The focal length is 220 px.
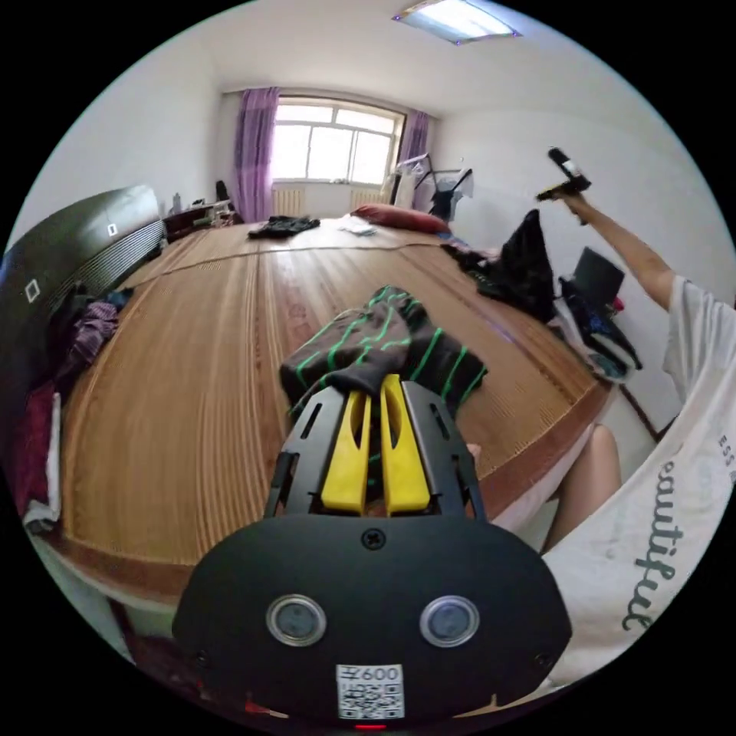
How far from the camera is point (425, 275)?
38.45 inches

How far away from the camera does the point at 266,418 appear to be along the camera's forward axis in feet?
1.270

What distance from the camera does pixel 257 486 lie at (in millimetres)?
301

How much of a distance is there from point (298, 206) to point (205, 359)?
16.767 ft

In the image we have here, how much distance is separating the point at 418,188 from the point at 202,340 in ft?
16.182

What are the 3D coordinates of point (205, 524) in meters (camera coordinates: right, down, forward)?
(-0.270, 0.239, 0.238)

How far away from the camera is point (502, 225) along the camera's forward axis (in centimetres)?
279.9

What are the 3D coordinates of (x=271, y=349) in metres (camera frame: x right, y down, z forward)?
(-0.255, -0.069, 0.516)

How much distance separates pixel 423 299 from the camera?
31.32 inches

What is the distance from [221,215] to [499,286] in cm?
325.2

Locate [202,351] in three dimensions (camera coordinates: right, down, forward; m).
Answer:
(-0.460, -0.067, 0.480)

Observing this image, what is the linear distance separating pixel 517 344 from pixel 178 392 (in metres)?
1.022

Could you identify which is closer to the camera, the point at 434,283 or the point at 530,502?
the point at 530,502

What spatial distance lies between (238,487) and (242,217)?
525.3 cm

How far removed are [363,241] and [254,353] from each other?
116.9cm

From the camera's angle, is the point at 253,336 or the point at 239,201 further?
the point at 239,201

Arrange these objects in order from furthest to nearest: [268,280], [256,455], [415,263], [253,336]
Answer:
[415,263] → [268,280] → [253,336] → [256,455]

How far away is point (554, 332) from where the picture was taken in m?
0.774

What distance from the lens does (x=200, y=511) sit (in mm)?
249

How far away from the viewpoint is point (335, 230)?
1.471 meters

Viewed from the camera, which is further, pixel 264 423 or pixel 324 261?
pixel 324 261

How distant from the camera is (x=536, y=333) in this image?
29.65 inches

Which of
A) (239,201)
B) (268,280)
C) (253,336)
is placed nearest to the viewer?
(253,336)
